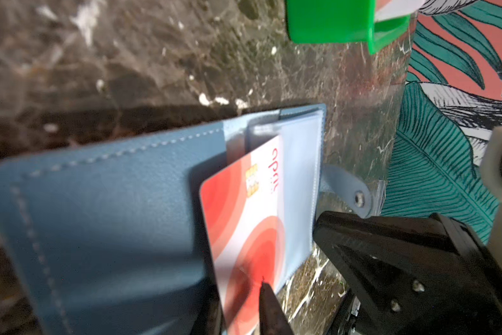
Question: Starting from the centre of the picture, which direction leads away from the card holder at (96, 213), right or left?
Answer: right

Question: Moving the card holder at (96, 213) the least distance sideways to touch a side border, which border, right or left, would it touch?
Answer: left

